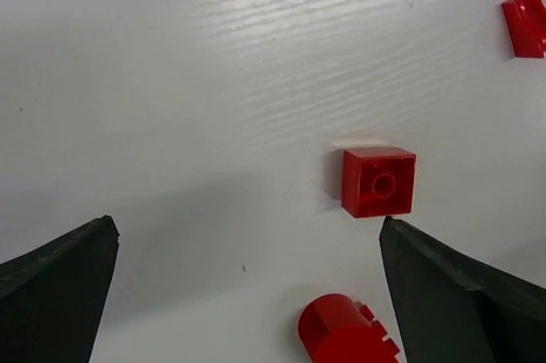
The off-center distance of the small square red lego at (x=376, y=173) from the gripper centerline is 6.2 centimetres right.
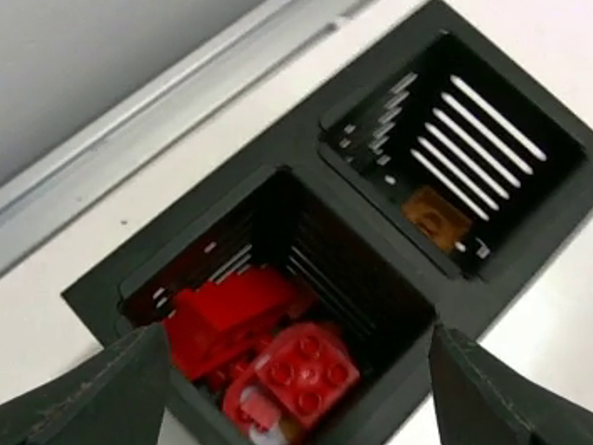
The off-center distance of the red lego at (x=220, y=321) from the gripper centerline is 3.2 centimetres left.
